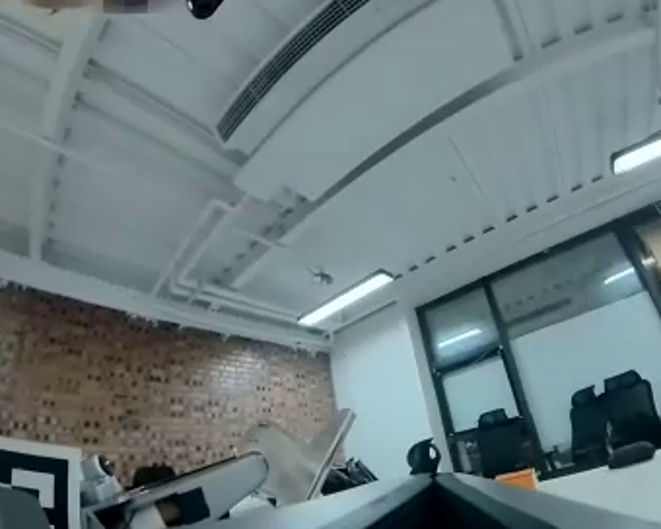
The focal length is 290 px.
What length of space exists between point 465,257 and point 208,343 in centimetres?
282.8

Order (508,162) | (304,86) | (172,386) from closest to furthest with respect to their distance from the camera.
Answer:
1. (304,86)
2. (508,162)
3. (172,386)

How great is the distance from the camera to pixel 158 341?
8.947 feet

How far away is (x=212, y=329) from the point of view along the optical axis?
3058 mm

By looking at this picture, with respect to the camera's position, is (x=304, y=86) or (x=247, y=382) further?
(x=247, y=382)

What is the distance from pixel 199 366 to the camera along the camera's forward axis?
2840 mm

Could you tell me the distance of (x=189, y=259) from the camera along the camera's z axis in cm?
249.5

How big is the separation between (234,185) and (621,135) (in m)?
3.119

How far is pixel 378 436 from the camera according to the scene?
2961 millimetres

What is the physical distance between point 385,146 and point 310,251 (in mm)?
1360

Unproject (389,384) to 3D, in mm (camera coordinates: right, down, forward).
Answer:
(625, 1351, 3123)

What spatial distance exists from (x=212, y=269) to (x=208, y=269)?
39mm

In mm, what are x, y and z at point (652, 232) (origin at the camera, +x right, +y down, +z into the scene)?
(3096, -541, 1851)

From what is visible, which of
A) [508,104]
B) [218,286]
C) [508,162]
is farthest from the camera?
[218,286]

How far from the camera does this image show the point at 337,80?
1.380 metres

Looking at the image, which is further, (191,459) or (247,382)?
(247,382)

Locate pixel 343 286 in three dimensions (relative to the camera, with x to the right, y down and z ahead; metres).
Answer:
(0.143, 0.261, 3.572)

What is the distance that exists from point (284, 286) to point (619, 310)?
3523mm

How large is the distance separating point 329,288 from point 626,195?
333.8cm

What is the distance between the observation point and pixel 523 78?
1359 mm

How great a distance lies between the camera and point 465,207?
2.563m

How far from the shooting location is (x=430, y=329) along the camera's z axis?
3373 mm
